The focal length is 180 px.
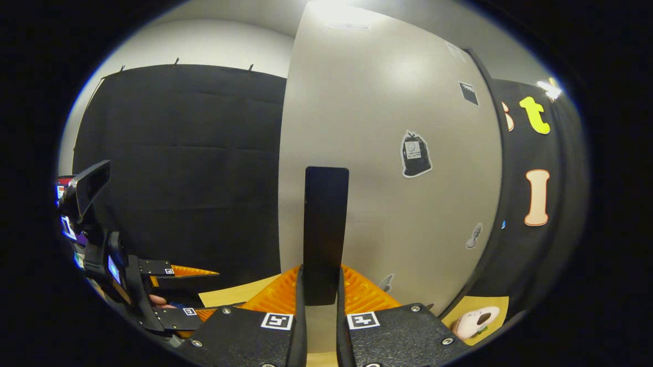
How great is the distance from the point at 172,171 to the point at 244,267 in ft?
2.443

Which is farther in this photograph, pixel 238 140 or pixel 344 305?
pixel 238 140

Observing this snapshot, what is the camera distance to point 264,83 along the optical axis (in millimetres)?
906

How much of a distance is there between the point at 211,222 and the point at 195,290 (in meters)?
0.537

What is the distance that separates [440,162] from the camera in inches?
8.02

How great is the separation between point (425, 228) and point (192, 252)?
3.340ft

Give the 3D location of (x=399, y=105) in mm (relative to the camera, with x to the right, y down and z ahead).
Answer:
(112, -135, 229)

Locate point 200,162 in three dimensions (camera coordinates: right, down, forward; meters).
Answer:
(-0.618, -0.119, 0.709)

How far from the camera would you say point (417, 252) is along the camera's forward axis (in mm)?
219

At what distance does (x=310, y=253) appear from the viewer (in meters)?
0.134

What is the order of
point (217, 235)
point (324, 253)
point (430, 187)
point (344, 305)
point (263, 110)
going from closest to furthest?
point (344, 305)
point (324, 253)
point (430, 187)
point (217, 235)
point (263, 110)

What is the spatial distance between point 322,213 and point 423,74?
28.2 centimetres

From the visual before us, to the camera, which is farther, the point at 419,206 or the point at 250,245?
the point at 250,245

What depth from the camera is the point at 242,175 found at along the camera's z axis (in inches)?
34.41

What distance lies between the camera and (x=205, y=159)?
2.385 ft

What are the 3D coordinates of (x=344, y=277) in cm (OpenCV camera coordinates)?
(1.5, 8.4, 12.1)

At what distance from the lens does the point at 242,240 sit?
87.9cm

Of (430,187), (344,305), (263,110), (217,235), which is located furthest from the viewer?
(263,110)

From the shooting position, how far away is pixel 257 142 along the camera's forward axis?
92.1cm

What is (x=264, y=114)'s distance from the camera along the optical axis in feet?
3.062

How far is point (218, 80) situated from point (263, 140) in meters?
0.521

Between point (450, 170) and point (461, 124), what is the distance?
76 mm
